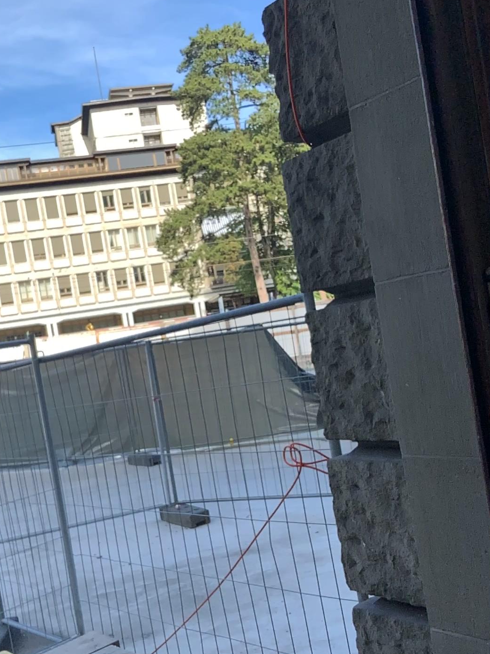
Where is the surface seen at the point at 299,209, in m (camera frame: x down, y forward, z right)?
(-0.40, 2.56, 0.18)

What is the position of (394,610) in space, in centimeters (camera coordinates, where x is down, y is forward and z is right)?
(90, 238, 48)

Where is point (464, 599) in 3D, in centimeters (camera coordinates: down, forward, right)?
(73, 203, 59)

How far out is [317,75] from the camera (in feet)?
7.65

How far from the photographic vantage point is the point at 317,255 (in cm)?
250

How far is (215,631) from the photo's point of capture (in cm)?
485

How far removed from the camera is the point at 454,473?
2.05 metres

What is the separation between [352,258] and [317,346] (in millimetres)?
348

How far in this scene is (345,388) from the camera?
8.10 ft

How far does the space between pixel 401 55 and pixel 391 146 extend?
235 millimetres

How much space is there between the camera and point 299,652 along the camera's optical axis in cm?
430

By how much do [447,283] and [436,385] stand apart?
0.93ft

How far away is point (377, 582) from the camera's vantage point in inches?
94.7

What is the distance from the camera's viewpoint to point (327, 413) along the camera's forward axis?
2.52 m

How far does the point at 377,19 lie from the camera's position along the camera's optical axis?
2087 mm
